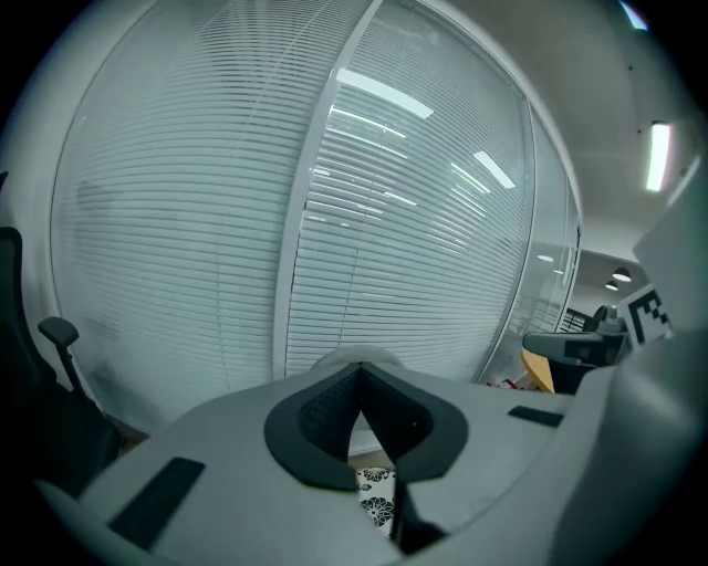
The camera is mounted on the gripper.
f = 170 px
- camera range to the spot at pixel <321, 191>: 35 centimeters
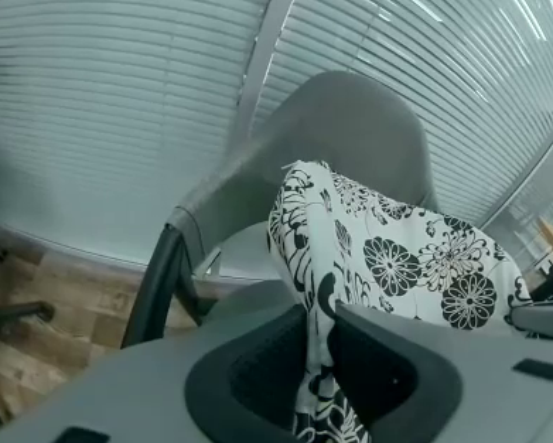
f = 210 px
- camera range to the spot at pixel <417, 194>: 34 centimeters
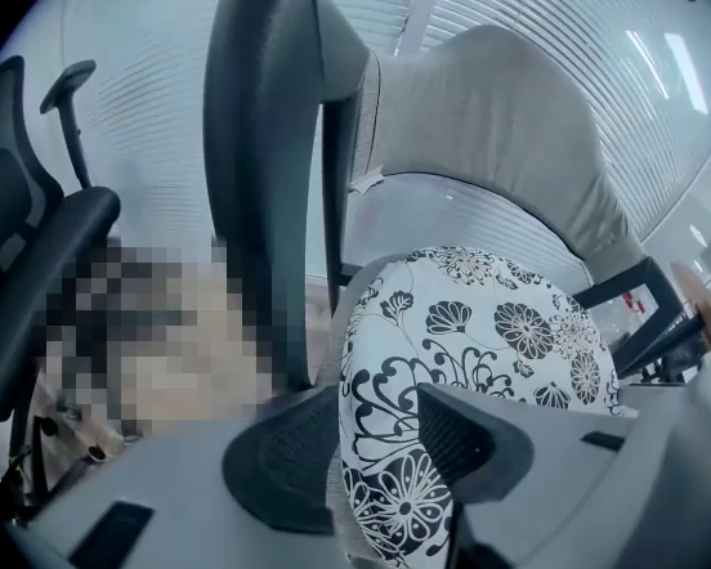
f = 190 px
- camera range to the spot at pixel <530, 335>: 17 centimeters
